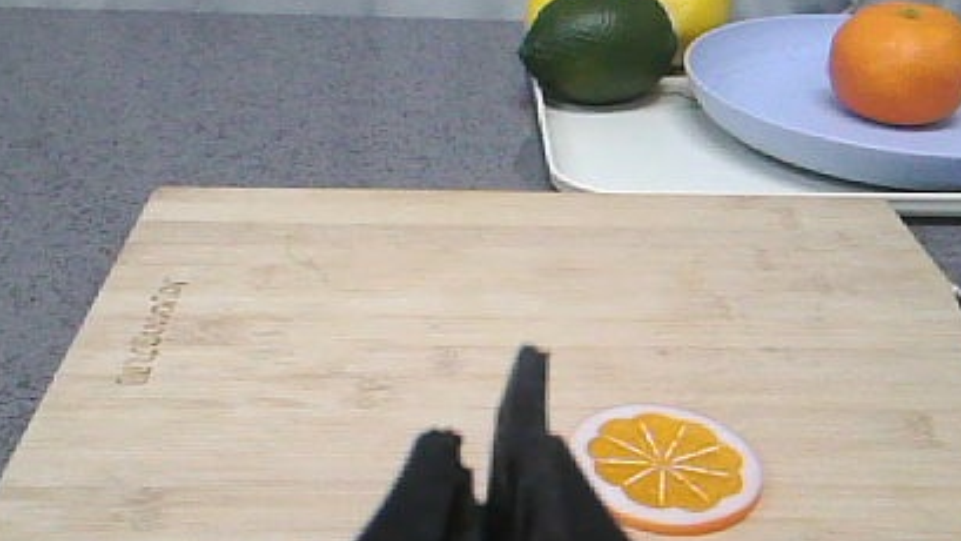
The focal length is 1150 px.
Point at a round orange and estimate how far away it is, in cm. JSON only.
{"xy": [905, 57], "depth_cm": 59.9}
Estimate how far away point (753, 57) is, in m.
0.69
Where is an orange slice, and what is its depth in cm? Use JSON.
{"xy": [666, 469], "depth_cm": 34.3}
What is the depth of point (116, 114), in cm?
63.7
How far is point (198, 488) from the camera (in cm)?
33.5
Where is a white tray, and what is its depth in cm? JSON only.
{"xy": [659, 142], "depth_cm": 62.0}
